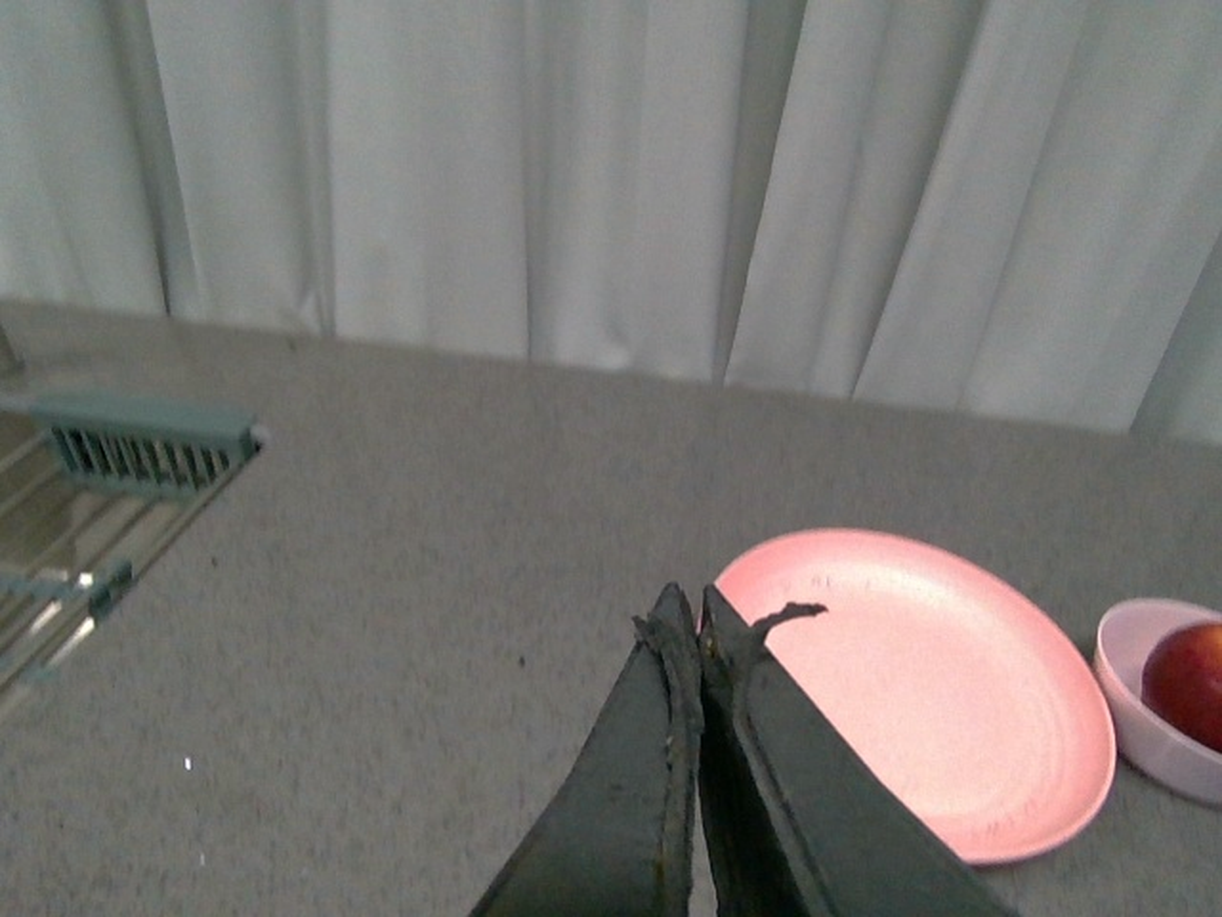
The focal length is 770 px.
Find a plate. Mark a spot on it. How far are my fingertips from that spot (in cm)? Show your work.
Where the fingertips would meet: pixel (687, 608), depth ≈ 10.2 cm
Plate: pixel (965, 698), depth ≈ 44.3 cm
Ahead = object depth - fingertip depth = 44.3 - 10.2 = 34.1 cm
Right of the fingertips ≈ 19.7 cm
Down from the fingertips ≈ 11.5 cm
Total distance = √(ahead² + right² + down²) = √(34.1² + 19.7² + 11.5²) = 41.0 cm
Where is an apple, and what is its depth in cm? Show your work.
Position in the image: (1180, 673)
Edge pixels: (1181, 629), (1181, 730)
Size in the image = 730 - 629 = 101 px
Physical size ≈ 5.4 cm
Distance = focal length · physical size / size in the image = 770 · 5.4 / 101 = 41.2 cm
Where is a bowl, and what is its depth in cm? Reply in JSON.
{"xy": [1135, 625], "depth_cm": 46.4}
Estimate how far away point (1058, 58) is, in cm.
56.0
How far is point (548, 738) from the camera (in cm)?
41.2
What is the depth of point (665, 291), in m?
0.72
